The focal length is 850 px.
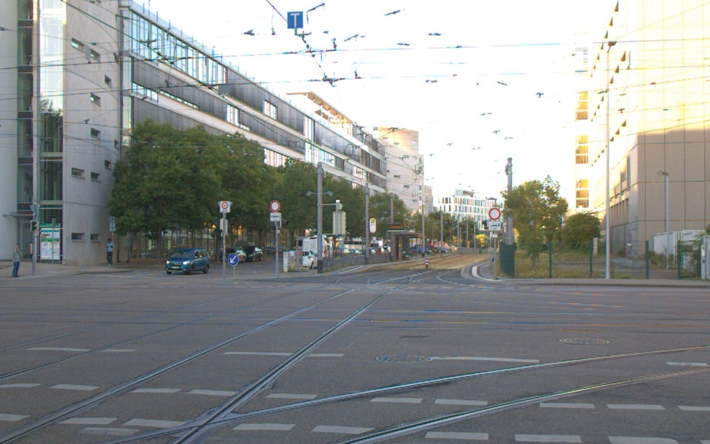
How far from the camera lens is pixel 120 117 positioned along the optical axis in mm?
70673

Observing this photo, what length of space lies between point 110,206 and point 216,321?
45.6 metres

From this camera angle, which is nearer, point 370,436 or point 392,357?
point 370,436

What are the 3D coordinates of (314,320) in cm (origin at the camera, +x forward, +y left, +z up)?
(1928, 93, -213)

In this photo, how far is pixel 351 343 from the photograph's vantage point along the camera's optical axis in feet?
47.5

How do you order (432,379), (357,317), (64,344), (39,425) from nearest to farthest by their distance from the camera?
(39,425) < (432,379) < (64,344) < (357,317)

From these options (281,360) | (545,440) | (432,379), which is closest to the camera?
(545,440)

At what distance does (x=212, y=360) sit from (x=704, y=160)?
48.3 m

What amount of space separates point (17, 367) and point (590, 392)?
7.41 m

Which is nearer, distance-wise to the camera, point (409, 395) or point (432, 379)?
point (409, 395)

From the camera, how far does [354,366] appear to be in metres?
11.5

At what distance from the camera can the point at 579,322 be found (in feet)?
62.5

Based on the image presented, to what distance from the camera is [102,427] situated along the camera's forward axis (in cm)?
746

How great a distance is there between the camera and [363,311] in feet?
74.0

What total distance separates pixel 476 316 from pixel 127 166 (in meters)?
50.1

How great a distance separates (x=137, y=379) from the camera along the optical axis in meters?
10.3

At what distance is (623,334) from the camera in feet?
52.8

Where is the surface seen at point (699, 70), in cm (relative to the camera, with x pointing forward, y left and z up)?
(5413, -2153, 901)

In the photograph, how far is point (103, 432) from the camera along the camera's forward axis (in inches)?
289

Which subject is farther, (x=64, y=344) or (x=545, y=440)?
(x=64, y=344)

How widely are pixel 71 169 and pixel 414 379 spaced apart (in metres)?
52.5

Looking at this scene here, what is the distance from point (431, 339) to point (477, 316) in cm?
596

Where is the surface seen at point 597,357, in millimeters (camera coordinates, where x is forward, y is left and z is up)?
(12720, -3596, -1909)
